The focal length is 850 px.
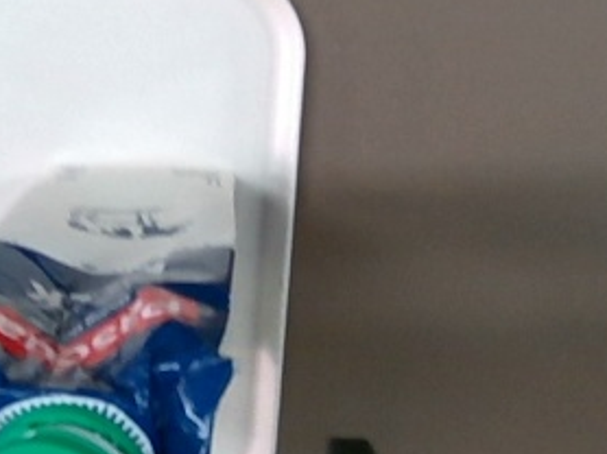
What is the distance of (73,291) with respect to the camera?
7.23 inches

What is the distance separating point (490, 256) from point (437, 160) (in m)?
0.043

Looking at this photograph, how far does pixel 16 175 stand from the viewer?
0.313 metres

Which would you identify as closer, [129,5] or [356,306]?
[129,5]

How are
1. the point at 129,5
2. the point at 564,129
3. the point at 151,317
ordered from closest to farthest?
the point at 151,317 < the point at 129,5 < the point at 564,129

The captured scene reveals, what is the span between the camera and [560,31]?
1.080ft

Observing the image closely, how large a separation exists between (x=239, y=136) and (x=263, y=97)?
17 mm

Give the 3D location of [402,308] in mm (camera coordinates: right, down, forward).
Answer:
(37, 31, 347)

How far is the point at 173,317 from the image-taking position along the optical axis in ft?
0.559

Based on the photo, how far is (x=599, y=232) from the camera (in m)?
0.348

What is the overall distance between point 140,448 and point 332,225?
0.196 metres

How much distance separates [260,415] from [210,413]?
0.624 ft

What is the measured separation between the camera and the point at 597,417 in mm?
365

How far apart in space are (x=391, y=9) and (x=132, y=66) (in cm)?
10.0

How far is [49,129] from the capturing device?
310 millimetres

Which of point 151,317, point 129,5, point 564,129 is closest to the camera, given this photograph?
point 151,317

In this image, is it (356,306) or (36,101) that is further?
(356,306)

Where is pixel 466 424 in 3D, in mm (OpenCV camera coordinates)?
(63, 78, 361)

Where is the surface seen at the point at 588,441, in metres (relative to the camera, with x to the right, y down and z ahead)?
(0.111, 0.084, 0.367)

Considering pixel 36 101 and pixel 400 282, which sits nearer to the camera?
pixel 36 101

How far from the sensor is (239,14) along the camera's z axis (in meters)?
0.308

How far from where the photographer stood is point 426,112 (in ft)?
1.085

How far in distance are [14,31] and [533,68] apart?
0.643 ft
